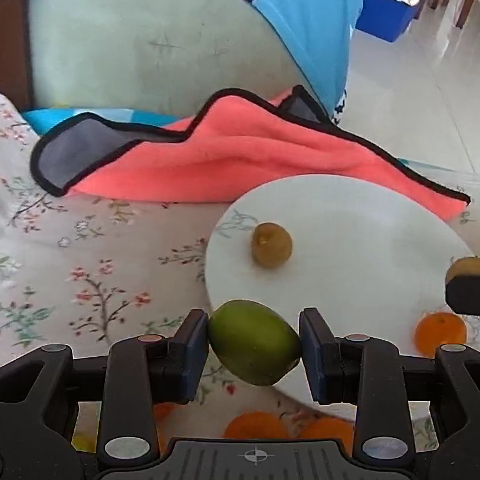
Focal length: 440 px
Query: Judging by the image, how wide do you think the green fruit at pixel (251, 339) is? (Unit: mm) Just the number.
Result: 32
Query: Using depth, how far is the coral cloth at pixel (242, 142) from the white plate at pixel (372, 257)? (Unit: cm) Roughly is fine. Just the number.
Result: 13
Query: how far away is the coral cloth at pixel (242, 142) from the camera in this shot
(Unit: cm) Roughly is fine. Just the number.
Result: 34
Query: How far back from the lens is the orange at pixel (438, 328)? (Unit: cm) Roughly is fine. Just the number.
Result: 24
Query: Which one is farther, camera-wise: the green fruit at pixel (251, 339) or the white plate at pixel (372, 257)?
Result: white plate
